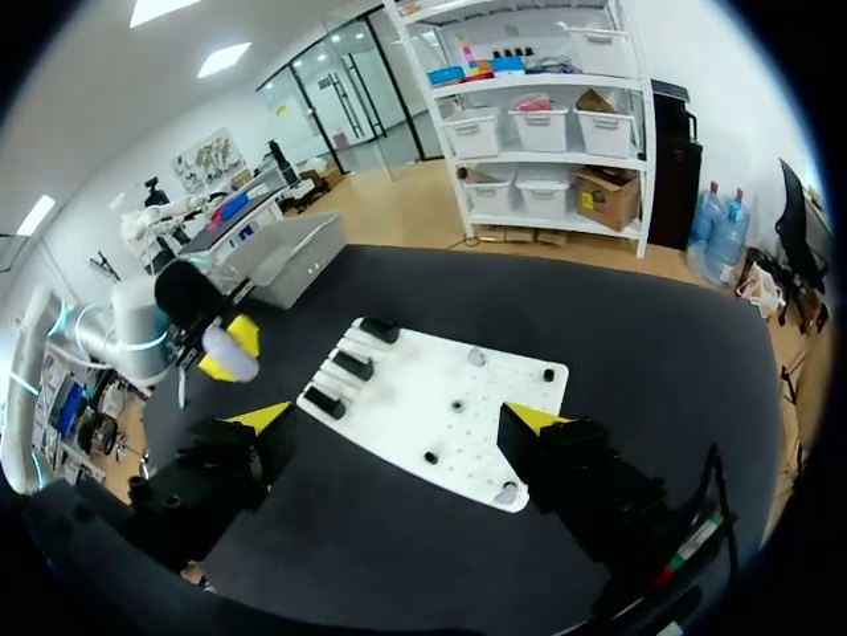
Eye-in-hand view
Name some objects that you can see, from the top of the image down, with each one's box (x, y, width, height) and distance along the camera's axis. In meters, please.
- white storage bin: [443, 107, 57, 52], 1.189 m
- white storage bin: [510, 109, 59, 43], 1.036 m
- white storage bin: [576, 110, 58, 48], 0.851 m
- white metal shelf: [451, 139, 196, 32], 1.032 m
- white storage bin: [516, 167, 54, 53], 1.291 m
- white storage bin: [463, 167, 53, 49], 1.520 m
- cardboard box: [576, 168, 65, 64], 1.085 m
- white metal shelf: [470, 207, 172, 34], 1.341 m
- cardboard box: [476, 225, 30, 17], 1.739 m
- cardboard box: [506, 227, 29, 15], 1.647 m
- cardboard box: [535, 229, 31, 17], 1.499 m
- white perforated board: [296, 319, 273, 194], 0.281 m

